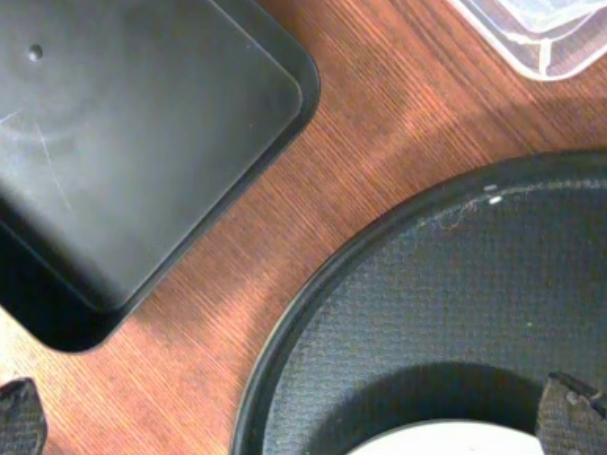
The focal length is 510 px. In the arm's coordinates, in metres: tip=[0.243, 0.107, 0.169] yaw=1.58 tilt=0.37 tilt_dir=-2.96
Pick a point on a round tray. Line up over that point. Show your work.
Round tray: at (596, 266)
Where the gripper would land: (316, 257)
Gap right in the image ≈ 0.145 m
Gap up in the image ≈ -0.002 m
Image right, in the arm's axes = (cos(yaw), sin(yaw)) = (cos(1.58), sin(1.58)) = (-0.009, 1.000)
Image up, in the arm's axes = (-sin(yaw), cos(yaw)) = (-1.000, -0.009)
Move = gap right * image right + gap up * image up = 0.145 * (-0.009, 1.000) + (-0.002) * (-1.000, -0.009) = (0.001, 0.145) m
Goal = tip + move = (0.243, 0.107) + (0.001, 0.145) = (0.244, 0.252) m
Length of the move = sqrt(0.001^2 + 0.145^2) = 0.145 m
Lined up already (within 0.02 m)? 0.145 >= 0.02, so no
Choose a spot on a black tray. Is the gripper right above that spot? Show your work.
Black tray: at (90, 81)
Where the gripper would land: (316, 257)
Gap right in the image ≈ -0.121 m
Gap up in the image ≈ 0.092 m
Image right, in the arm's axes = (cos(yaw), sin(yaw)) = (cos(1.58), sin(1.58)) = (-0.009, 1.000)
Image up, in the arm's axes = (-sin(yaw), cos(yaw)) = (-1.000, -0.009)
Move = gap right * image right + gap up * image up = -0.121 * (-0.009, 1.000) + 0.092 * (-1.000, -0.009) = (-0.091, -0.122) m
Goal = tip + move = (0.243, 0.107) + (-0.091, -0.122) = (0.152, -0.015) m
Length of the move = sqrt((-0.091)^2 + (-0.122)^2) = 0.152 m
Lined up (within 0.02 m)? 0.152 >= 0.02, so no
